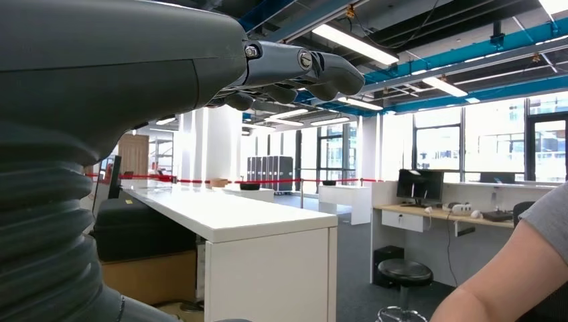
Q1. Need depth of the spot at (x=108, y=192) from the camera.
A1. Around 104.1 cm

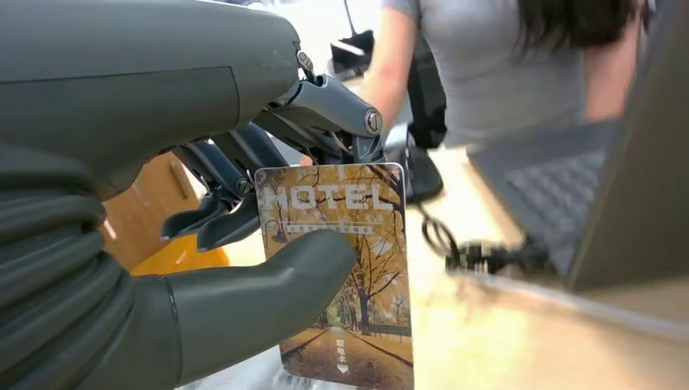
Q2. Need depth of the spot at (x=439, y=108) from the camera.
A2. Around 83.2 cm

